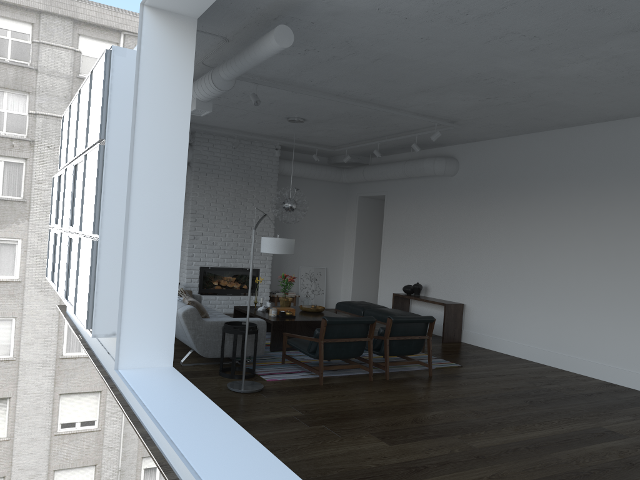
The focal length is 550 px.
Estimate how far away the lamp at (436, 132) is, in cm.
738.8
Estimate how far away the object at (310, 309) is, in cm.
826.7
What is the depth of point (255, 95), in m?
6.034
